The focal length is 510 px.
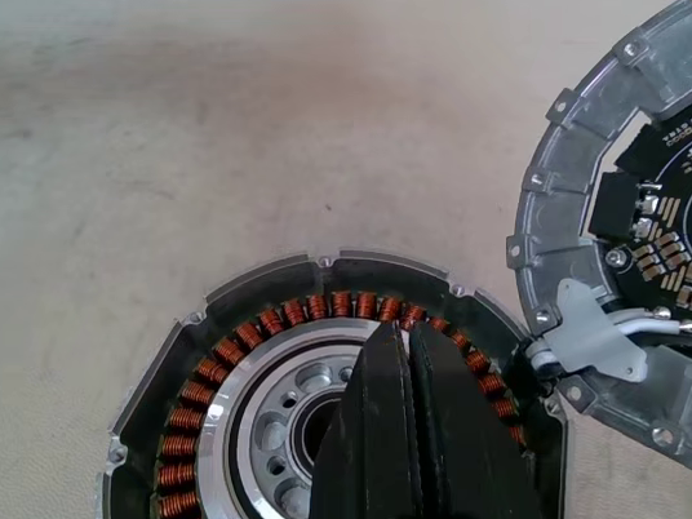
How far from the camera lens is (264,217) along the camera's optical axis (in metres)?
0.173

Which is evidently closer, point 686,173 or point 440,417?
point 440,417

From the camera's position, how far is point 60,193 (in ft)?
0.612

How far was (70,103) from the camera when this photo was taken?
225mm

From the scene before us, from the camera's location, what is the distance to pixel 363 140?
0.648 feet

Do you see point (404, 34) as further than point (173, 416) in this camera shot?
Yes

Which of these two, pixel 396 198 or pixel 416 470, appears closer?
pixel 416 470

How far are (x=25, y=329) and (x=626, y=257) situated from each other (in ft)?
0.516

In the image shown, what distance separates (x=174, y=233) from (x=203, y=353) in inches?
2.50

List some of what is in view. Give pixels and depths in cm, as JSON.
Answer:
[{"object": "copper-wound housing", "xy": [264, 340], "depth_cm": 11.9}]

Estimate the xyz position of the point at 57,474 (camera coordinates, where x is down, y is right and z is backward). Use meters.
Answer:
(0.051, -0.068, -0.119)

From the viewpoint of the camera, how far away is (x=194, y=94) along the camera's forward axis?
224 millimetres

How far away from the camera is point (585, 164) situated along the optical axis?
0.105m

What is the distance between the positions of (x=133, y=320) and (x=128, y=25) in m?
0.199

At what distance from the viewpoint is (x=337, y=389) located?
0.111 m

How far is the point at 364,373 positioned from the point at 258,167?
0.419ft

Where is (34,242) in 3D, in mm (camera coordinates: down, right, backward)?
(-6, -105, -170)

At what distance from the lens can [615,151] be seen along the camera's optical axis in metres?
0.106
